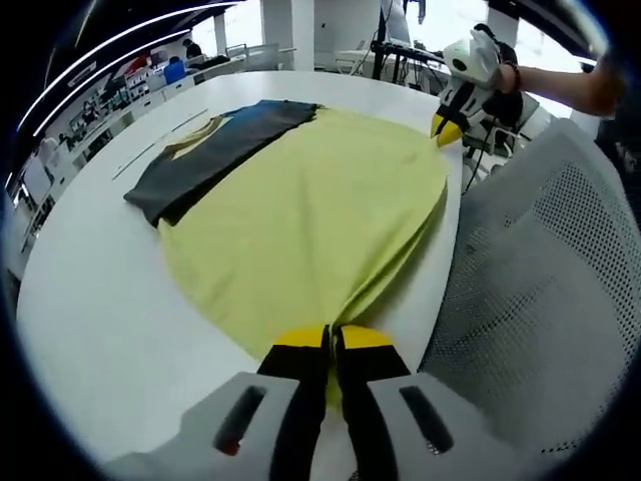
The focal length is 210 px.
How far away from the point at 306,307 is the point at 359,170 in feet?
0.493

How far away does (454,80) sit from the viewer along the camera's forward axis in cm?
22.3

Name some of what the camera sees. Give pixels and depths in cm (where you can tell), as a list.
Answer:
- yellow garment (310, 220): 17.0 cm
- white table (90, 301)

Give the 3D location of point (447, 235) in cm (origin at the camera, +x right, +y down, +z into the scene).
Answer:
(10.7, 0.0, 17.3)

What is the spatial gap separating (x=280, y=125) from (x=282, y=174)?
0.424ft

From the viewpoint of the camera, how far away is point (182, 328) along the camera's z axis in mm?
116

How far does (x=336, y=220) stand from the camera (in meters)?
0.170

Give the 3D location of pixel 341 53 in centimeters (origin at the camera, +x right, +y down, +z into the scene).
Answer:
(11.4, -190.4, 160.5)

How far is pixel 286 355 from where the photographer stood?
0.260ft

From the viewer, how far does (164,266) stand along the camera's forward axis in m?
0.145

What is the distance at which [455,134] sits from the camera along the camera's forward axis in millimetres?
240

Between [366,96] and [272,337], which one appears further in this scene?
[366,96]

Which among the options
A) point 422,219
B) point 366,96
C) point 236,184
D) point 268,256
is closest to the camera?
point 268,256

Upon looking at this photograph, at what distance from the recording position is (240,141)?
256 millimetres

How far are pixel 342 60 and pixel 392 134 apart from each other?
3.015 m

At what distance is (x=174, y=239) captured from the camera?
6.19 inches

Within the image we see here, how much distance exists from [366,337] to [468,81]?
13.95 inches

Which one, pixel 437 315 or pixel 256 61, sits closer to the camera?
pixel 437 315
